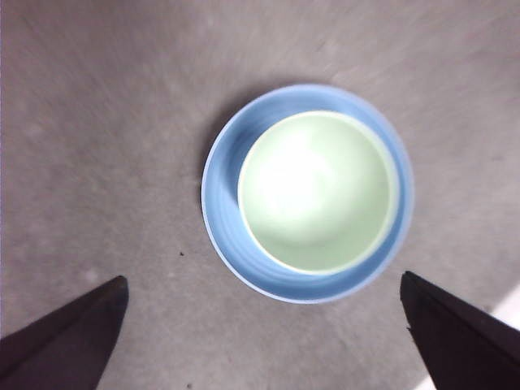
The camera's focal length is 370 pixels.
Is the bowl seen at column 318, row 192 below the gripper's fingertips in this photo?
no
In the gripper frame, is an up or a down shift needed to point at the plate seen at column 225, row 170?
down
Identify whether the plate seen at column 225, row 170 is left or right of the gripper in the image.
left
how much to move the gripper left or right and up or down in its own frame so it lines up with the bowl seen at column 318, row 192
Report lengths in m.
0.051 metres to the right, then 0.054 metres down
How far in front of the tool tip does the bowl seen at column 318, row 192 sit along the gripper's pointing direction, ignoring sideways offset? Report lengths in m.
approx. 0.237 metres
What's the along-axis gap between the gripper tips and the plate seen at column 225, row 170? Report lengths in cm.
approx. 22.0 centimetres
